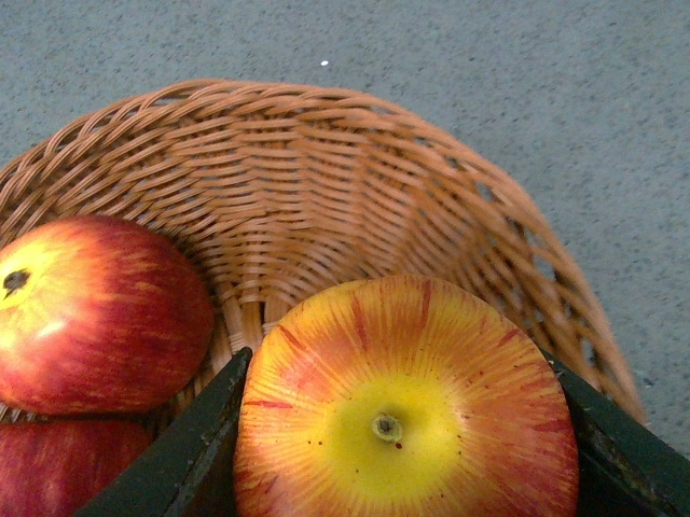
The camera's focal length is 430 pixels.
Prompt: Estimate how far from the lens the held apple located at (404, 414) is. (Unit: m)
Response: Around 0.070 metres

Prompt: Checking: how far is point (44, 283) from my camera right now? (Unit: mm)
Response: Around 125 millimetres

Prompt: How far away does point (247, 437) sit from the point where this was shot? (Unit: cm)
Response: Around 7.3 centimetres

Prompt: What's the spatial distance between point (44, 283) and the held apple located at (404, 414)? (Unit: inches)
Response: Around 4.5 inches

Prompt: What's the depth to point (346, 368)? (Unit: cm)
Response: Around 7.1 centimetres

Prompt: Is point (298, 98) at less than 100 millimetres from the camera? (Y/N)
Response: N

